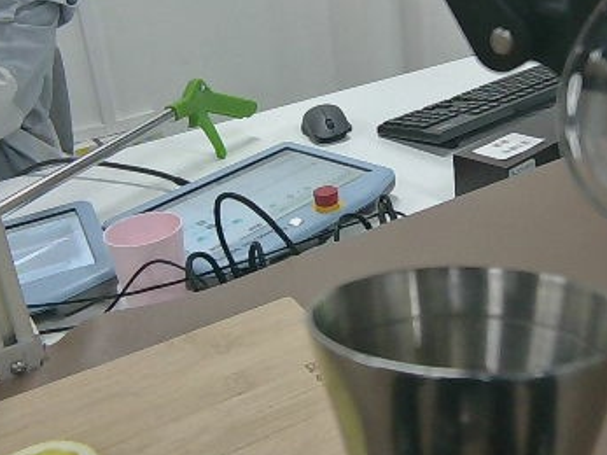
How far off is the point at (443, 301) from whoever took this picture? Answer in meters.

Depth: 0.140 m.

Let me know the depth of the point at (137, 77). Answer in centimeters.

The point at (137, 77) sits about 258.1 cm away.

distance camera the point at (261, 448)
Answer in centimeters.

About 45.2 cm.

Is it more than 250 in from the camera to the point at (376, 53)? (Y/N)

N

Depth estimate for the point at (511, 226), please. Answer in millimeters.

Maybe 680 mm.

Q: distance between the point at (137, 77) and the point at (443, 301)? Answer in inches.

Close to 100.2 in.

